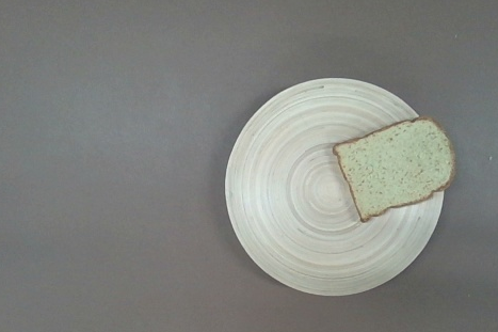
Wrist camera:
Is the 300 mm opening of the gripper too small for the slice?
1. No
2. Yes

1

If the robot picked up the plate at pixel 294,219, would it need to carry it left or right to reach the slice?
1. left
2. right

2

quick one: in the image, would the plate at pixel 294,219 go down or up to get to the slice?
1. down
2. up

2

